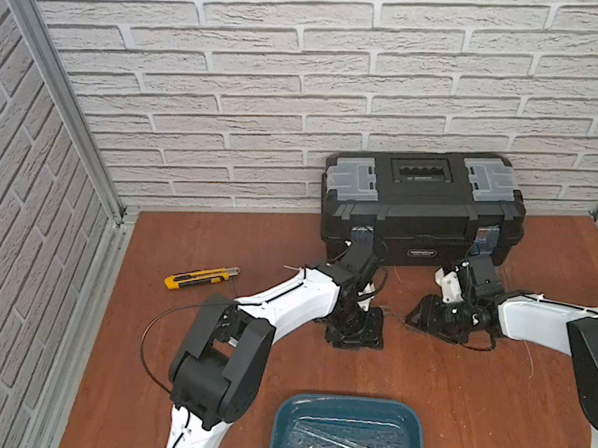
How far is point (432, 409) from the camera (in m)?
0.925
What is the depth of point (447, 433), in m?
0.897
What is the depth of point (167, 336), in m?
1.017
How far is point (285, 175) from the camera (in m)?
1.188
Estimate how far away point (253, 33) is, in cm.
93.0
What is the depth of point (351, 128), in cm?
109.2
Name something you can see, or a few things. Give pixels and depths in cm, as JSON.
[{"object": "yellow utility knife", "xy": [199, 276], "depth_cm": 110.3}, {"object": "teal plastic tray", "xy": [324, 446], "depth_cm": 87.3}, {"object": "black plastic toolbox", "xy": [455, 209], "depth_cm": 100.7}]
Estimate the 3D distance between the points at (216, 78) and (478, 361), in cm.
75.4
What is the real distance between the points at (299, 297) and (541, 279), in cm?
65.7
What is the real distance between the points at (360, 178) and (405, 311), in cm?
29.0
